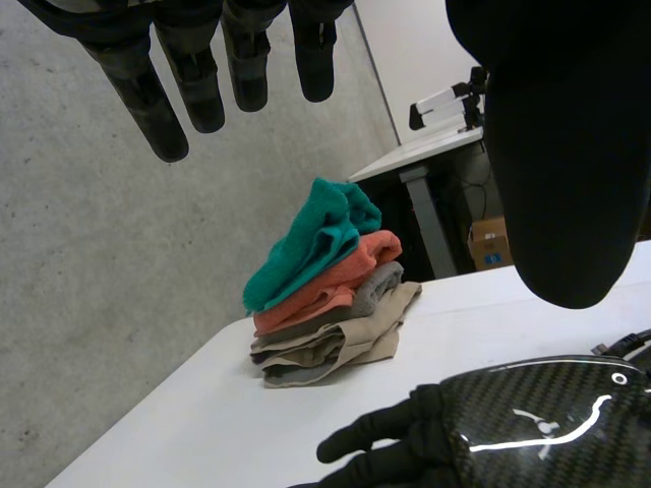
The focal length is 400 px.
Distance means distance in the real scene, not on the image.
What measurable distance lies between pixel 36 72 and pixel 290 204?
752 millimetres

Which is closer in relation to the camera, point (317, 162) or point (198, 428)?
point (198, 428)

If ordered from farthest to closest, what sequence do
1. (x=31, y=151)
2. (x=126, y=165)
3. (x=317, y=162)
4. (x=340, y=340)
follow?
(x=317, y=162) → (x=126, y=165) → (x=31, y=151) → (x=340, y=340)

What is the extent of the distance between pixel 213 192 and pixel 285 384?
0.597 metres

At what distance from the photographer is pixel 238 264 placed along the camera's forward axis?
1.022 metres

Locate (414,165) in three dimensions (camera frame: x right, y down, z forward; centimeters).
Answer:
(36.9, -34.6, 167.6)

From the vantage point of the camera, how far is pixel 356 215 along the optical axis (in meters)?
0.558

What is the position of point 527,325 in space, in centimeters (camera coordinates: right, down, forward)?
(24.6, 9.6, 48.7)

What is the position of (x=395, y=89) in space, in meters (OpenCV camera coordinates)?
(0.412, -0.949, 2.395)

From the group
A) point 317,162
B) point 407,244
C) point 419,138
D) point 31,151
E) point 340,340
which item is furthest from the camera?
point 419,138

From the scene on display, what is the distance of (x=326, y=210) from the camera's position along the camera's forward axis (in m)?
0.490

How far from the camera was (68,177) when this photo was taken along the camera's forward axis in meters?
0.686

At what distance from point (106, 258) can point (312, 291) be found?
0.420m

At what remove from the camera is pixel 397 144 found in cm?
259.2

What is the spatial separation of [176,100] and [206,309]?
505mm

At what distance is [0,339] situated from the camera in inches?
21.70

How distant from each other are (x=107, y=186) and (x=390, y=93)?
202.2 centimetres

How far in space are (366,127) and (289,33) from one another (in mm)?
729

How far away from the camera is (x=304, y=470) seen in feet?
1.284

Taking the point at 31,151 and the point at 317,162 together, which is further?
the point at 317,162

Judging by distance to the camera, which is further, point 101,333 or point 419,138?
point 419,138

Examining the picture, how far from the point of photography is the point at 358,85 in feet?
7.256

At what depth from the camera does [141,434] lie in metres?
0.588
